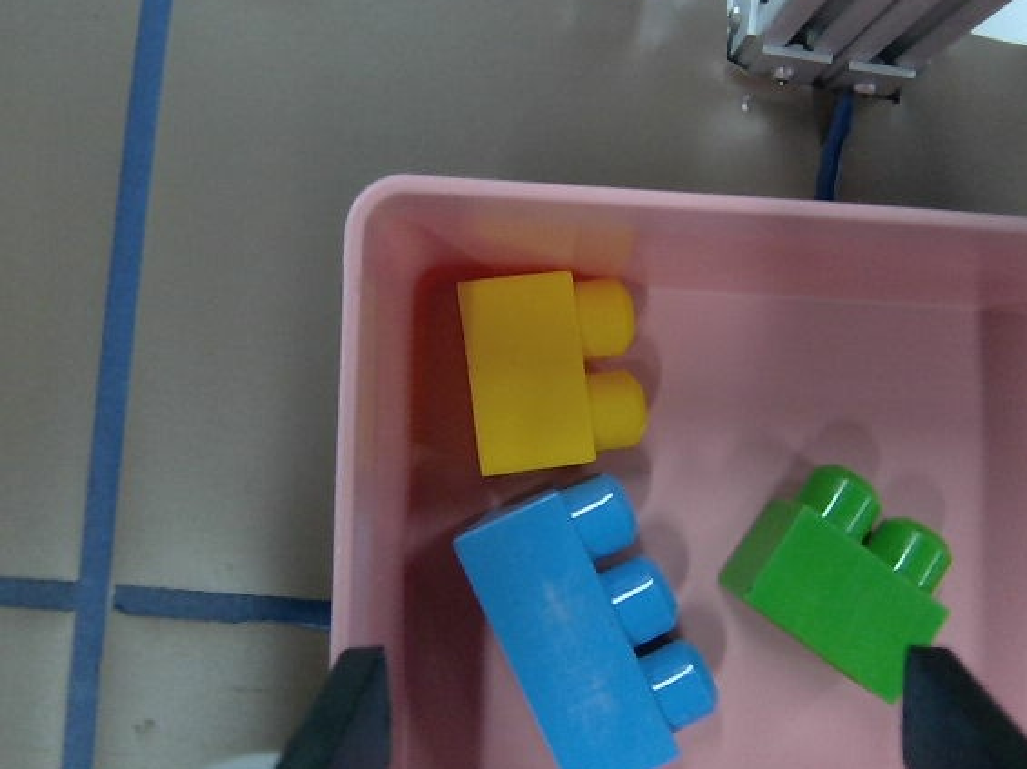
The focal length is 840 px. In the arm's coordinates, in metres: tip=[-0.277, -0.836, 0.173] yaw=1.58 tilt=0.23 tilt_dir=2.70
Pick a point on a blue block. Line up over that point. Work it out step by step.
Blue block: at (568, 619)
Where the gripper would land: (592, 567)
Gap right in the image ≈ -0.008 m
Gap up in the image ≈ -0.016 m
Image right, in the arm's axes = (cos(yaw), sin(yaw)) = (cos(1.58), sin(1.58)) = (-0.009, 1.000)
Image up, in the arm's axes = (-sin(yaw), cos(yaw)) = (-1.000, -0.009)
Move = gap right · image right + gap up · image up = -0.008 · (-0.009, 1.000) + (-0.016) · (-1.000, -0.009) = (0.016, -0.008) m
Target = tip + move = (-0.277, -0.836) + (0.016, -0.008) = (-0.261, -0.844) m
Distance to move = √(0.016² + (-0.008)²) = 0.018 m
Lined up already (within 0.02 m)? 0.018 < 0.02, so yes
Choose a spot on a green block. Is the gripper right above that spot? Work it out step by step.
Green block: at (846, 586)
Where the gripper would land: (592, 567)
Gap right in the image ≈ 0.086 m
Gap up in the image ≈ -0.009 m
Image right, in the arm's axes = (cos(yaw), sin(yaw)) = (cos(1.58), sin(1.58)) = (-0.009, 1.000)
Image up, in the arm's axes = (-sin(yaw), cos(yaw)) = (-1.000, -0.009)
Move = gap right · image right + gap up · image up = 0.086 · (-0.009, 1.000) + (-0.009) · (-1.000, -0.009) = (0.008, 0.086) m
Target = tip + move = (-0.277, -0.836) + (0.008, 0.086) = (-0.269, -0.750) m
Distance to move = √(0.008² + 0.086²) = 0.086 m
Lined up (within 0.02 m)? 0.086 ≥ 0.02, so no
